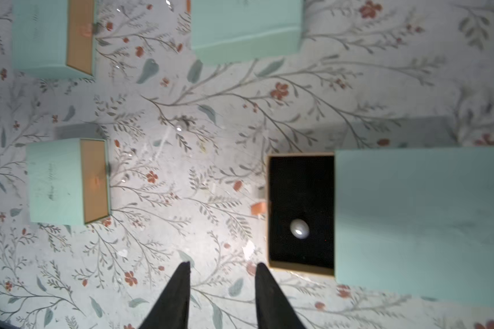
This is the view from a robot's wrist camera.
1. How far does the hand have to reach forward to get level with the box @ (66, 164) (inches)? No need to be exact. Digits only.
5
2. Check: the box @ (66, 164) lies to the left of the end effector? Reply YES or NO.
YES
